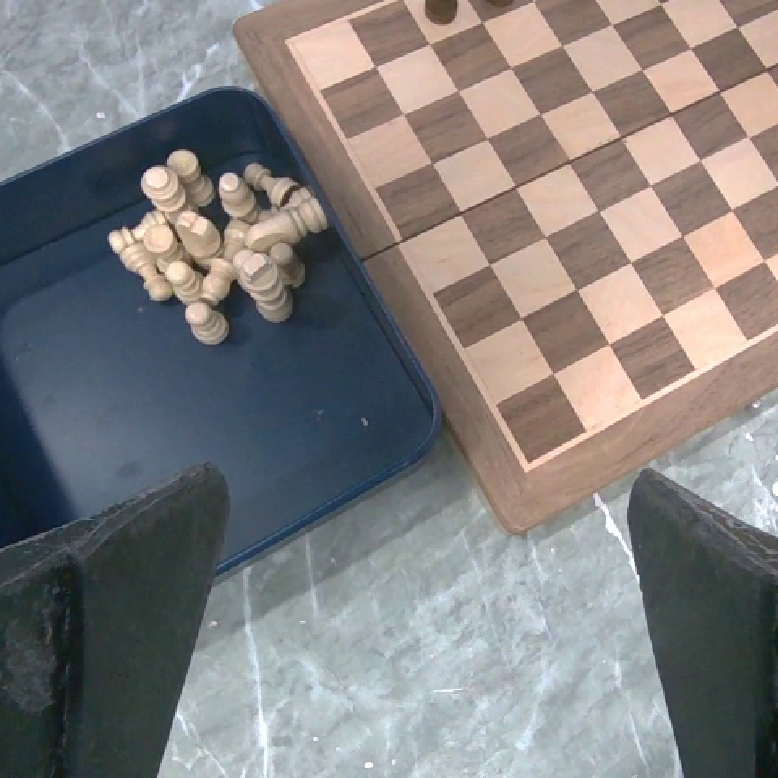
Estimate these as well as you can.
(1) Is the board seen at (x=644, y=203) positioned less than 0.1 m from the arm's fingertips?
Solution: no
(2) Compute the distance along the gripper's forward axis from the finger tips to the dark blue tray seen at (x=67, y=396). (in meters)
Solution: 0.122 m
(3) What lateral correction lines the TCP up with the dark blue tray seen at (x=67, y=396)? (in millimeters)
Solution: left 176 mm
